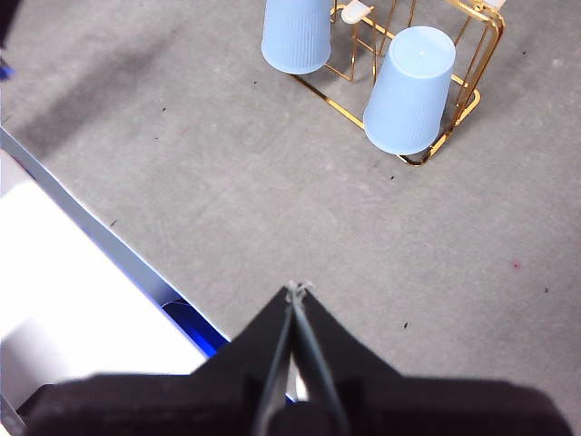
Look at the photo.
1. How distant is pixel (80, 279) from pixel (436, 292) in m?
0.388
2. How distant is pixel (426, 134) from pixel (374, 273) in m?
0.154
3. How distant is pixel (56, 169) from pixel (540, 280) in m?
0.565
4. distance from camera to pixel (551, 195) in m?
0.455
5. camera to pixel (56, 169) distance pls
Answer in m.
0.502
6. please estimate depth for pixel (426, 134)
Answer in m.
0.414
